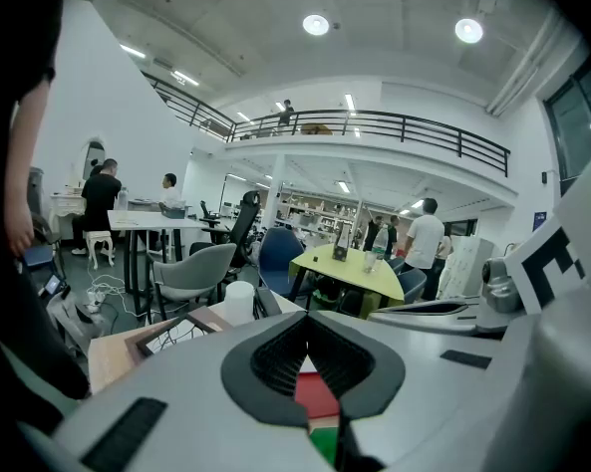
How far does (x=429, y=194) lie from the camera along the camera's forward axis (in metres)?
3.36

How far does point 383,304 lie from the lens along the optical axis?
692mm

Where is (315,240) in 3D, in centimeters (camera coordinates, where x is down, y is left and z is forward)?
(10.8, -47.9, 358.5)

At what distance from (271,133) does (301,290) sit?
4.39 metres

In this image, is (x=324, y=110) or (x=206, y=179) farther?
(x=206, y=179)

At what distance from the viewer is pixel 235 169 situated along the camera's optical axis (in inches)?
203.63

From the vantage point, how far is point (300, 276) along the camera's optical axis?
0.89 metres

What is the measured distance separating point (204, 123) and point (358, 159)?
175.49 inches

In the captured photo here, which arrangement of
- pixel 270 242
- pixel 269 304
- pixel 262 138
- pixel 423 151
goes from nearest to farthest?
pixel 269 304 → pixel 270 242 → pixel 423 151 → pixel 262 138

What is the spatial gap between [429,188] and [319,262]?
426.4 centimetres

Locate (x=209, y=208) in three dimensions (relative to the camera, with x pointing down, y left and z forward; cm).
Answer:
(-98.0, 306.0, 497.3)

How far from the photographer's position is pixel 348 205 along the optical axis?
3.30 m

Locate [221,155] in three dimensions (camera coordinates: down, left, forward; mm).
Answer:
(-2603, 2413, 4330)

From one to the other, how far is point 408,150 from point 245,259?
3.27 metres

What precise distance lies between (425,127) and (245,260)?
419.0 centimetres

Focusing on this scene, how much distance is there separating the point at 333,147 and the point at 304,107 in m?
2.14

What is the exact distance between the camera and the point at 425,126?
7.029ft

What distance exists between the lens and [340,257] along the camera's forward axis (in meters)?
1.03

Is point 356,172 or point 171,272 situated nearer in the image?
point 171,272

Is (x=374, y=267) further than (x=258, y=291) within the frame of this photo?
Yes

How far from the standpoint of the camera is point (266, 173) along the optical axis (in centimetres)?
519.5

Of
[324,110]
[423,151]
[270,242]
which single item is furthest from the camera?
[324,110]

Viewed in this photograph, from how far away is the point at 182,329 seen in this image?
267mm
